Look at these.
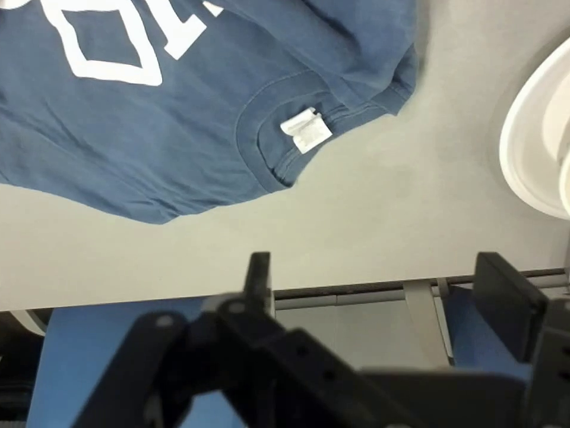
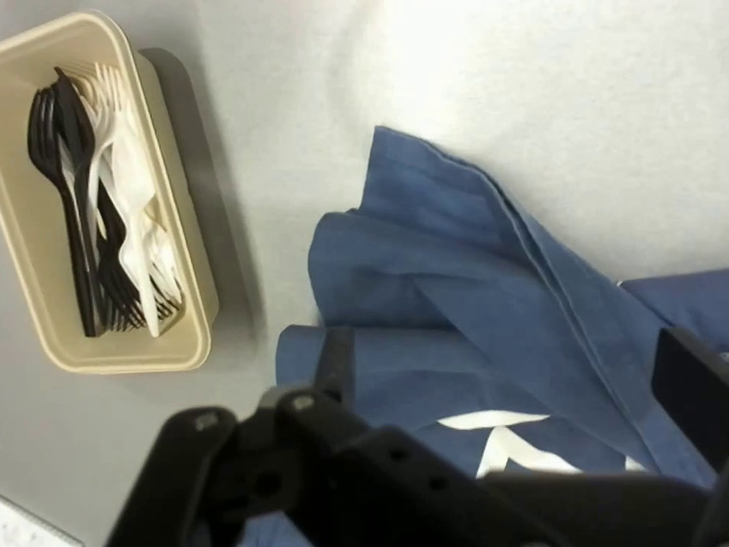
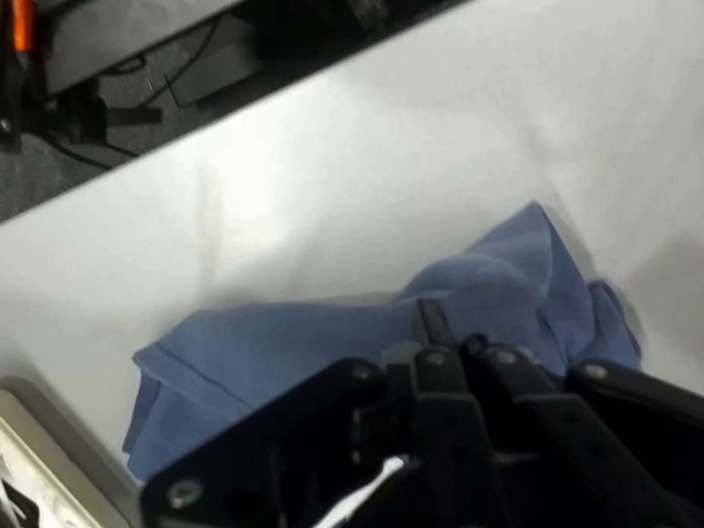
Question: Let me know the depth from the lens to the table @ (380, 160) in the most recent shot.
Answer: 372 millimeters

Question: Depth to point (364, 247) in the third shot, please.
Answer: 390 millimeters

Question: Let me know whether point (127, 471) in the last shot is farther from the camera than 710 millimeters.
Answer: Nope

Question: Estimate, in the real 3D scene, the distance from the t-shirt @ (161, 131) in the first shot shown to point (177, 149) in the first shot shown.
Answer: 24 millimeters

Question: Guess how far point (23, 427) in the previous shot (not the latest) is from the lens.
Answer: 535 millimeters

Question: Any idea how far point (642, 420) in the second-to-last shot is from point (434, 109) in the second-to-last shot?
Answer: 197 millimeters

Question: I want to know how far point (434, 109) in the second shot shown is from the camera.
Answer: 305 millimeters

